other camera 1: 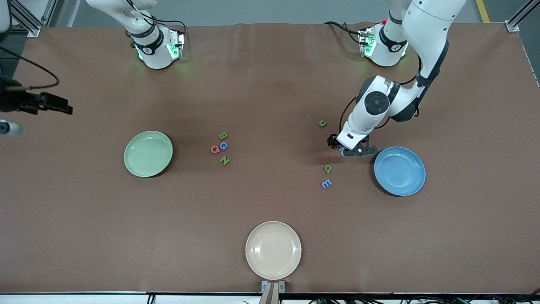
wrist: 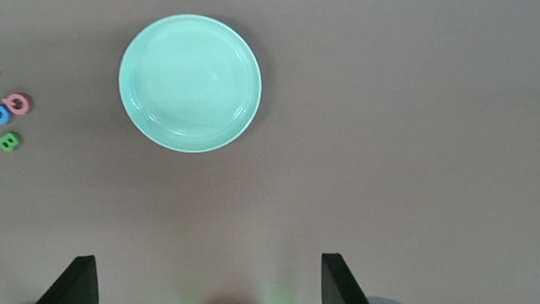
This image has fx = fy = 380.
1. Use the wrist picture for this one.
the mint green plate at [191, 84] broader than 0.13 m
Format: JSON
{"value": true}
